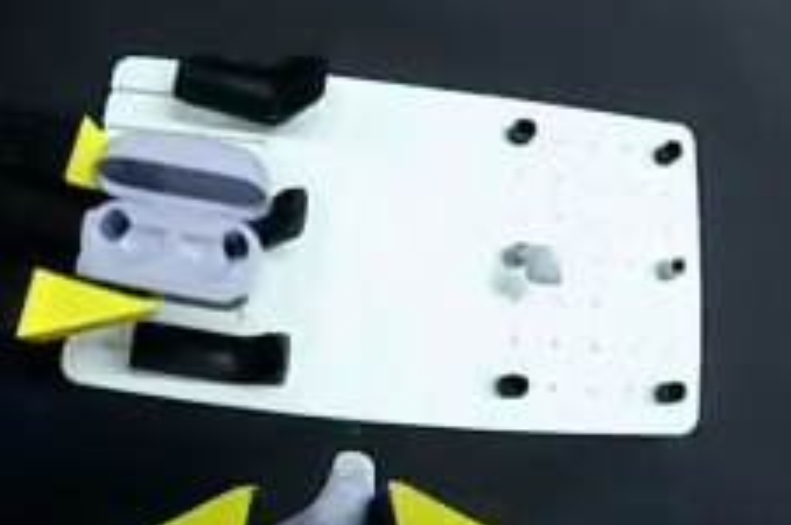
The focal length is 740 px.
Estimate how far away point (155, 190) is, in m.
0.194
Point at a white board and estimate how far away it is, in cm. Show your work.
Position in the image: (407, 320)
Edges: (378, 420), (411, 89)
Apparent size = sqrt((411 - 378)^2 + (420 - 89)^2) = 333 px
Physical size ≈ 15.5 cm
Distance = focal length * physical size / apparent size = 740 * 15.5 / 333 = 34.4 cm
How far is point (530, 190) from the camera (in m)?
0.344
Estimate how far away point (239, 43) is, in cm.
35.7
